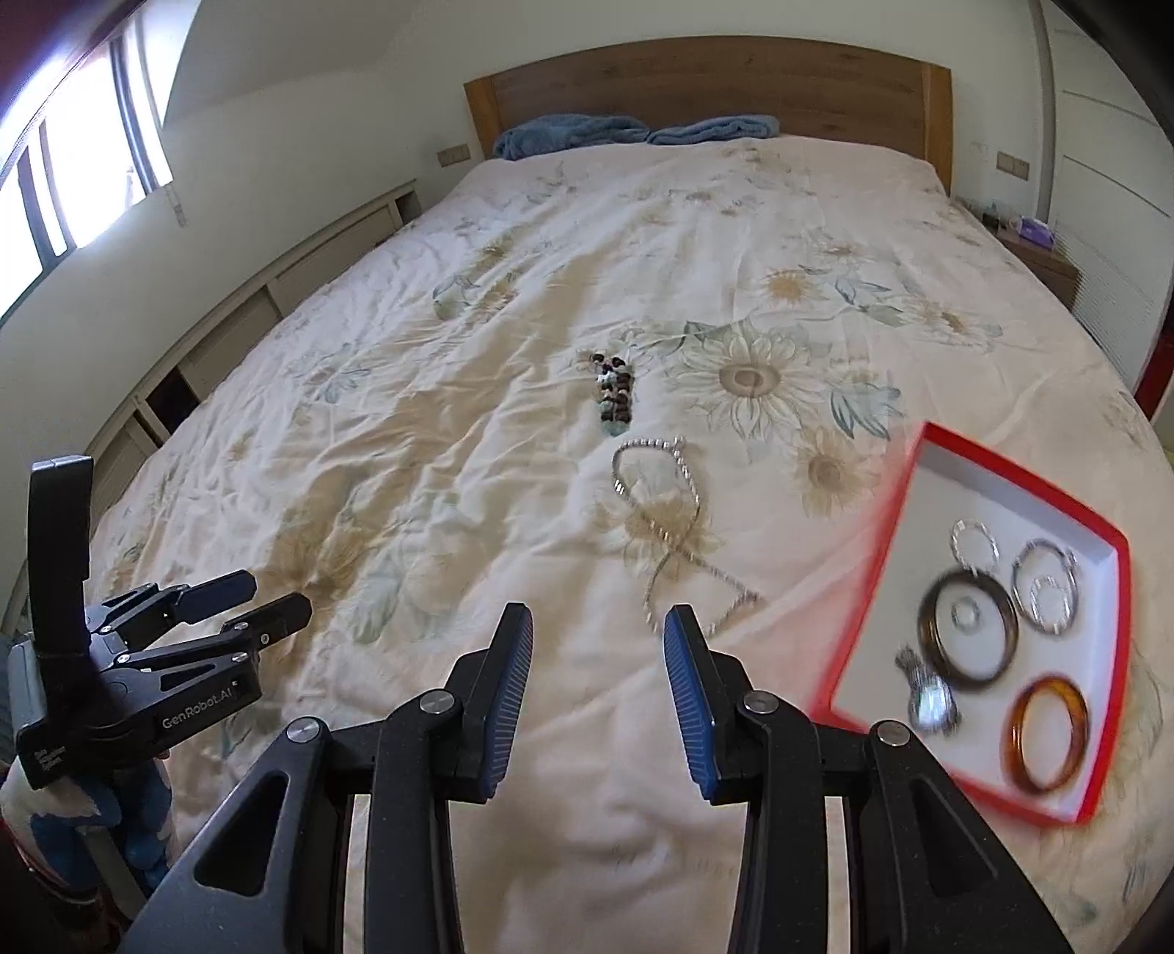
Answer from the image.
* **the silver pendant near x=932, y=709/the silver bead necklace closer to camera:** The silver pendant
